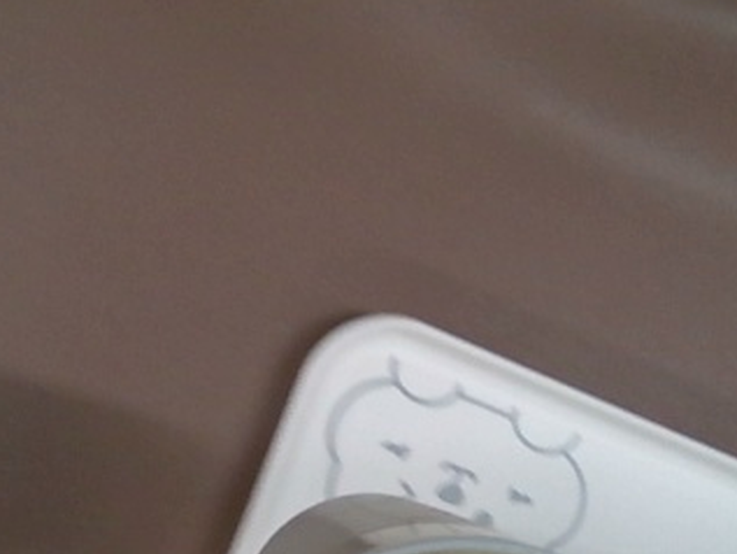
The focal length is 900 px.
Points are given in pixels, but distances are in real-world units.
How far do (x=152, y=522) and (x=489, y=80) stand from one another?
19.9 centimetres

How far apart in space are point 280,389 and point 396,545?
0.176m

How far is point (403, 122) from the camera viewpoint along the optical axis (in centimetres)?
33.4

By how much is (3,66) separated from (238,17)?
81mm

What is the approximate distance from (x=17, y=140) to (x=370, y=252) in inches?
4.98

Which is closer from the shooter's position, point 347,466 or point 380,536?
point 380,536

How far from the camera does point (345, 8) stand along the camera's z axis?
1.089ft

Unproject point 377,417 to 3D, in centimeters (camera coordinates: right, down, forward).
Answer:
(0.3, 5.0, 31.7)

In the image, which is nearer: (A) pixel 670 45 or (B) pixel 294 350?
(B) pixel 294 350

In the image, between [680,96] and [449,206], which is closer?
[449,206]

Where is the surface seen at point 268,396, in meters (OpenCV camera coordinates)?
(-0.035, 0.042, 0.312)

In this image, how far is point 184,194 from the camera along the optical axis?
0.311 m

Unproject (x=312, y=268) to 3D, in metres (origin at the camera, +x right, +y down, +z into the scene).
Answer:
(-0.020, -0.002, 0.320)

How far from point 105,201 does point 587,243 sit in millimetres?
175

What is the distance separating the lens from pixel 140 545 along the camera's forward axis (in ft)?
0.971

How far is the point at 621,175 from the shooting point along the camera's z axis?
13.94 inches

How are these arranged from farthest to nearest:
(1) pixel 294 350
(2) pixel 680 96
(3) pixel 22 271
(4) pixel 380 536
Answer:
(2) pixel 680 96 → (1) pixel 294 350 → (3) pixel 22 271 → (4) pixel 380 536

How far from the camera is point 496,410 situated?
12.95 inches

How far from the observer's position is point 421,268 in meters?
0.331

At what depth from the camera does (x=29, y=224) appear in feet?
0.974

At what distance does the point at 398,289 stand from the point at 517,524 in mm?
96

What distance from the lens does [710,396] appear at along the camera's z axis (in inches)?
14.01

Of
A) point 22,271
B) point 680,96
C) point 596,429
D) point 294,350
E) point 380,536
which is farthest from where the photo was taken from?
point 680,96
